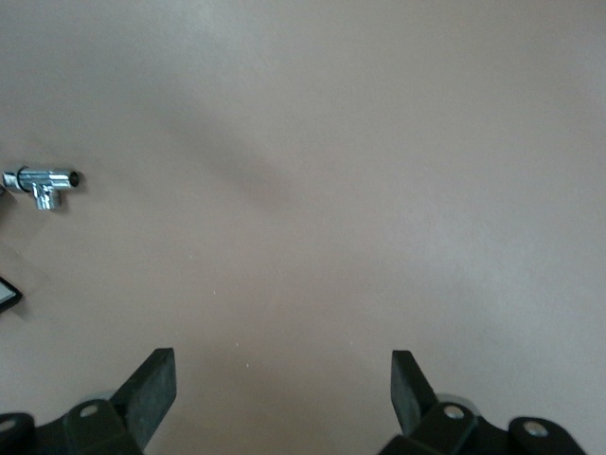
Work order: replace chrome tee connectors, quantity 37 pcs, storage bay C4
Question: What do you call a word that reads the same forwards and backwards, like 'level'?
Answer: A word like that is called a palindrome.

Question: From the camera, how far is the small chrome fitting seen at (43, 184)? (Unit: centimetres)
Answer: 32.9

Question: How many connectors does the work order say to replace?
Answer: The work order says to replace 37 pcs.

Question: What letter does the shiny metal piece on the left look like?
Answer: A letter T

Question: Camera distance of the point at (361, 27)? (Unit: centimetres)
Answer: 31.0

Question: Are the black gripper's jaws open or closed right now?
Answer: Open, with a gap between

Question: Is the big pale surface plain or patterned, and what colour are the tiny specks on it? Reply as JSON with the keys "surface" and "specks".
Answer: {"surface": "plain", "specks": "white"}

